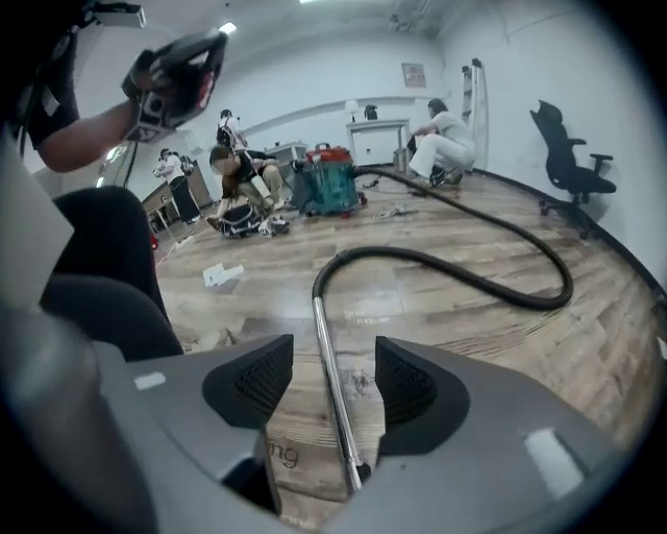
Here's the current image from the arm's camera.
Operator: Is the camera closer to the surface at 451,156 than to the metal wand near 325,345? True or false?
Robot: False.
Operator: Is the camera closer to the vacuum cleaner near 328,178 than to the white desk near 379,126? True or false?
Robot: True.
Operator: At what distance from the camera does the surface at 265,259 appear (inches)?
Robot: Approximately 29.1 inches.
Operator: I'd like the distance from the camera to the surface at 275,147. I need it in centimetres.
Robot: 225.9 centimetres.
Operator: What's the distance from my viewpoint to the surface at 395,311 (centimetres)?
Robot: Close to 39.0 centimetres.
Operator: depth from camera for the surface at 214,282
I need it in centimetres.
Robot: Its depth is about 65.9 centimetres.
